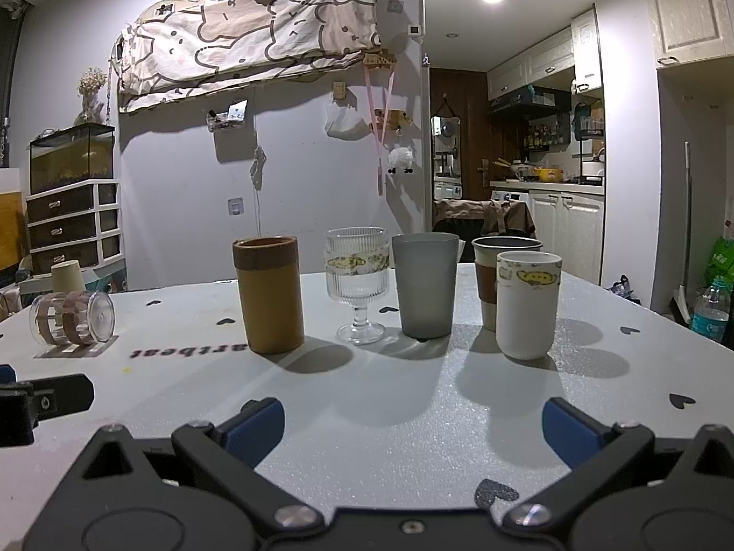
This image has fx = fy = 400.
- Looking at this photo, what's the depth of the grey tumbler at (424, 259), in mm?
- roughly 422 mm
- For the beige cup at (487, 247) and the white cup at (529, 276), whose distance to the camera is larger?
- the beige cup
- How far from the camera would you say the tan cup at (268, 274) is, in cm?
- roughly 39.0 cm
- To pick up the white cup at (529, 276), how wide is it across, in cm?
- roughly 5.9 cm
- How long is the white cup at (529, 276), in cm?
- roughly 10.9 cm
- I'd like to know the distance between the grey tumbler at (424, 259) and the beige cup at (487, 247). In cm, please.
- roughly 7.1 cm
